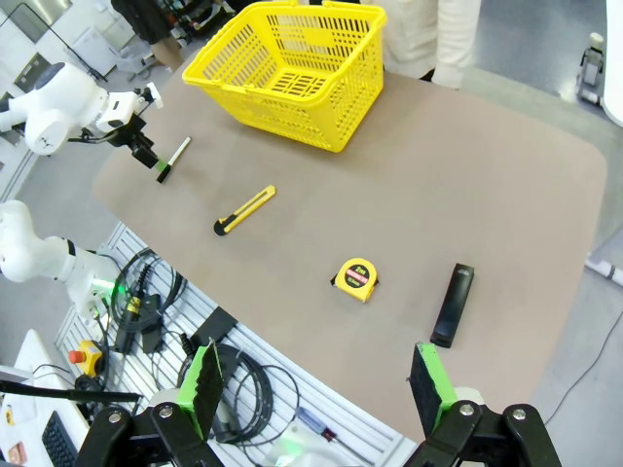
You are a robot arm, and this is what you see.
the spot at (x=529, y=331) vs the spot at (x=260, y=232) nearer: The spot at (x=529, y=331)
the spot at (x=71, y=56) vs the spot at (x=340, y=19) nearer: The spot at (x=340, y=19)
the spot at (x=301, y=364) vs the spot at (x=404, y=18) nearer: The spot at (x=301, y=364)
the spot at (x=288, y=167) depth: 68.7 cm
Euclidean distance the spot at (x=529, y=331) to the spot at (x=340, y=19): 63.0 cm
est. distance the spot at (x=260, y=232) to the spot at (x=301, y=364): 25.4 cm
